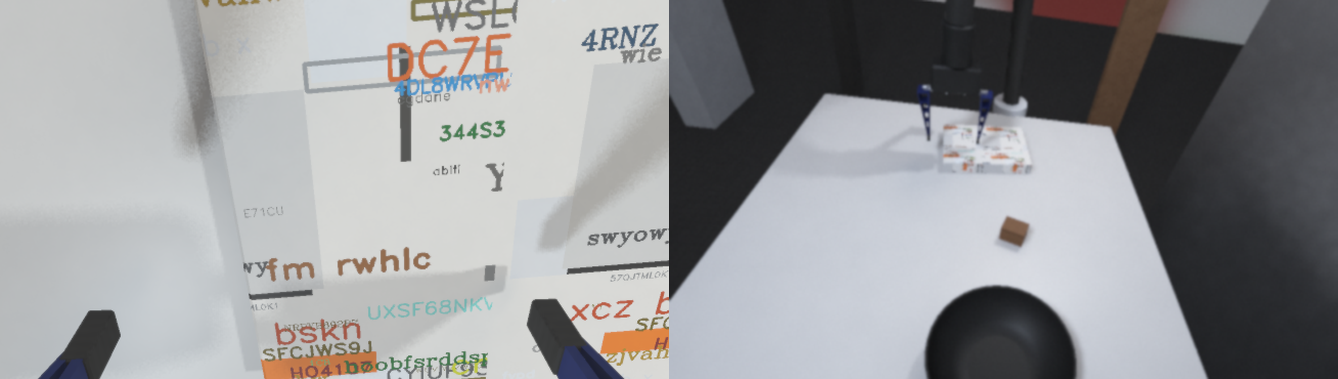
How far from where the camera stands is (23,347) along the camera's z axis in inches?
6.56

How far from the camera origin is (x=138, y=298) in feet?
0.53

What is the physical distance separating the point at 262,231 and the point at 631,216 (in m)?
0.09

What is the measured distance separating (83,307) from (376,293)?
99mm

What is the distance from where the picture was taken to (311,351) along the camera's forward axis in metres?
0.14

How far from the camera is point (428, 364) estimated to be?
0.14 m

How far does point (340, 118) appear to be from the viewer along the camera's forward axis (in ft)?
0.36

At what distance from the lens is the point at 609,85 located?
0.11m

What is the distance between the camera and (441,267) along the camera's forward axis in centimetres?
12.8

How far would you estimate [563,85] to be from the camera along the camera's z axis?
109 millimetres

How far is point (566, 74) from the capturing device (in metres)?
0.11

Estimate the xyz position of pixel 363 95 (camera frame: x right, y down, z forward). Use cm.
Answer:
(0.6, -2.0, 10.9)

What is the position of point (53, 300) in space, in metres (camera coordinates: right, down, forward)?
(-0.091, 0.036, 0.159)

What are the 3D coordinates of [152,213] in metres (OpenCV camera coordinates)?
(-0.054, 0.007, 0.147)

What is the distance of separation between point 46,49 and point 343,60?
7.9 centimetres
